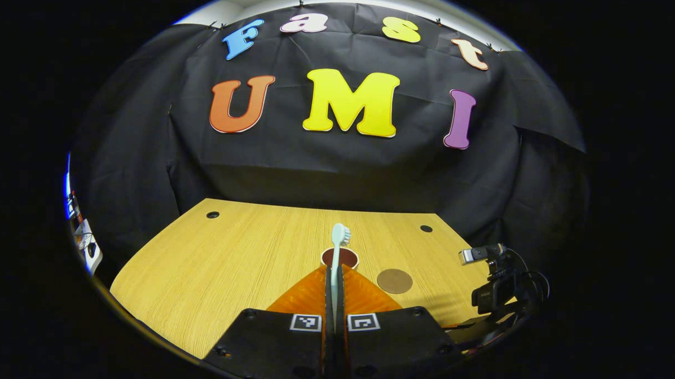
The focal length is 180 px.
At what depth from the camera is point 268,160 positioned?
0.61m

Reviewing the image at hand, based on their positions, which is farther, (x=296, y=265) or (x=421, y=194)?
(x=421, y=194)

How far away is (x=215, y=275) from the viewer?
0.28m

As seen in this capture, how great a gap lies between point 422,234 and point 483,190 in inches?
16.44

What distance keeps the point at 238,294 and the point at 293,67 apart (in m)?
0.80

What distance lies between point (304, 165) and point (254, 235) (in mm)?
326

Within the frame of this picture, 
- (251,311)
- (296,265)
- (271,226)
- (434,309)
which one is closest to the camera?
(251,311)

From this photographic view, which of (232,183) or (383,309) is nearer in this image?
(383,309)

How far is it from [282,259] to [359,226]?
0.30 metres

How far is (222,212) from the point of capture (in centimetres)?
54.8

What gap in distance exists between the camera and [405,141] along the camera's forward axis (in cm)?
60.5

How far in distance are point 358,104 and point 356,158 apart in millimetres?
228

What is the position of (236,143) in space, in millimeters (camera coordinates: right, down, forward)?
(-387, -206, 576)

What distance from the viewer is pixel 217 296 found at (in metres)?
0.22

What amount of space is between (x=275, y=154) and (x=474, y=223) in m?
0.95

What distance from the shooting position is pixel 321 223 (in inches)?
22.95

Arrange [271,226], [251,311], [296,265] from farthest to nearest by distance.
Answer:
[271,226] → [296,265] → [251,311]

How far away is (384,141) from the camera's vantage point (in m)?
0.61

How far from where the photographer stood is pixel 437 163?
638 millimetres

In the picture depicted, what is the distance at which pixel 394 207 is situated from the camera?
2.348ft

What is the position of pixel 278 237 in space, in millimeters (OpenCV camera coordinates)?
(-170, 156, 471)

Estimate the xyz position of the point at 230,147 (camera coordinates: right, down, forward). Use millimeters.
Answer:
(-414, -192, 578)

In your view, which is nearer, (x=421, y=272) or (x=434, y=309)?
(x=434, y=309)
